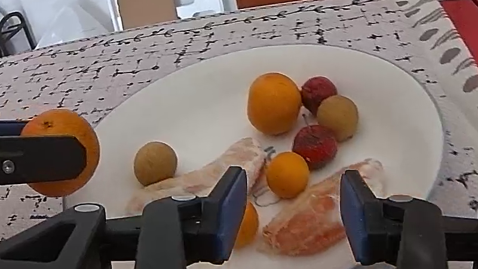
- Which horizontal direction does the small brown fruit near 336,112 take toward the white plate near 193,109 in this image, right or left?
= left
- Suppose the fingers open to 1.3 cm. Is the small orange near 273,93 narrow enough to slip between them? Write 1 for yes and 0 for no.
= 0
- Moving the small orange near 273,93 horizontally to reach the white plate near 193,109: right or left?
= left
